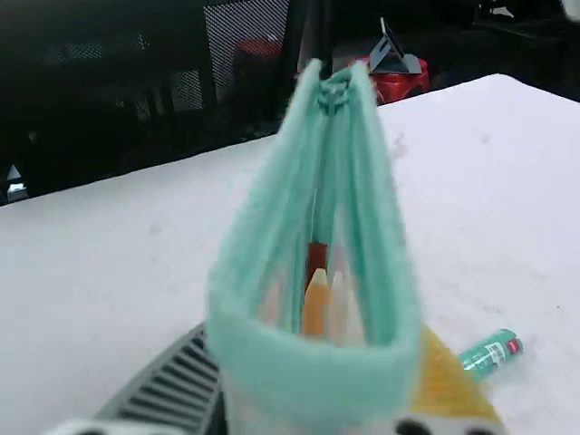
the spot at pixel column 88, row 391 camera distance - 26.7 centimetres.
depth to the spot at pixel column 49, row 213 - 41.6 centimetres.
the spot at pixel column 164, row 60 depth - 53.8 centimetres.
